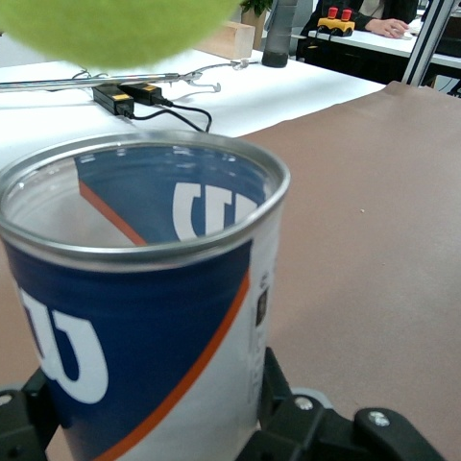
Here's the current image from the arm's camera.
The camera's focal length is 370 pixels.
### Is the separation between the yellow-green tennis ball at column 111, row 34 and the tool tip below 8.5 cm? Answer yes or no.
no

